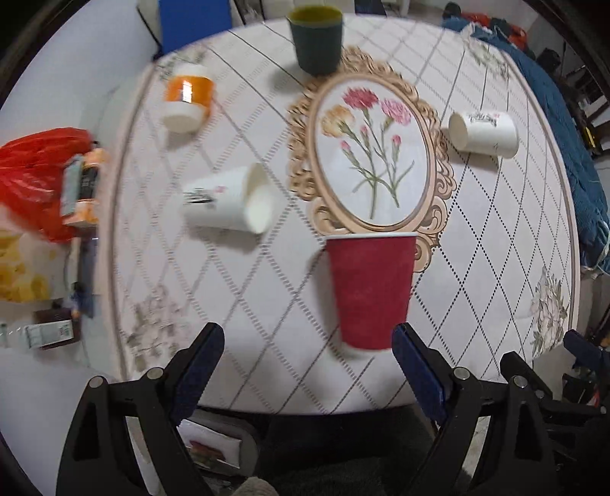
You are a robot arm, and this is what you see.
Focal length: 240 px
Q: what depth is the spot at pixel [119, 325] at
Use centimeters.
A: Roughly 29.0 centimeters.
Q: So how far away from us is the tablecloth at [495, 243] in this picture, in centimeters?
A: The tablecloth at [495, 243] sits about 24.2 centimeters away.
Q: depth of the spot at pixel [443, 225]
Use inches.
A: Its depth is about 9.9 inches.
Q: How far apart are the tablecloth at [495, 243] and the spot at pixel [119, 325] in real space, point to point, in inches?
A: Looks like 23.2 inches.
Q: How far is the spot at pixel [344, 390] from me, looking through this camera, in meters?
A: I'd say 0.254 meters.
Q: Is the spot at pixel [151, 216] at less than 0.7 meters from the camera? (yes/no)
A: Yes
